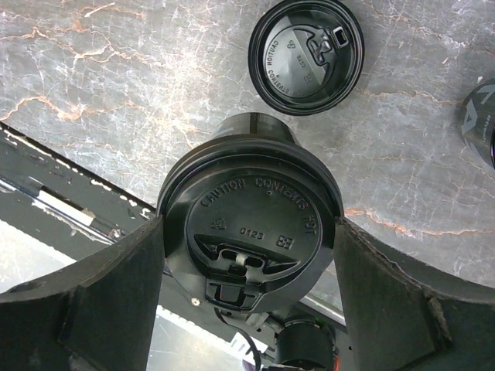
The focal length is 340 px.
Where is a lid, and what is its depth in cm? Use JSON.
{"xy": [306, 46], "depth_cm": 27.5}
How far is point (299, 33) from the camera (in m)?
0.27
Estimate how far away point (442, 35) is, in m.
0.27
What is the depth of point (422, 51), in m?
0.28
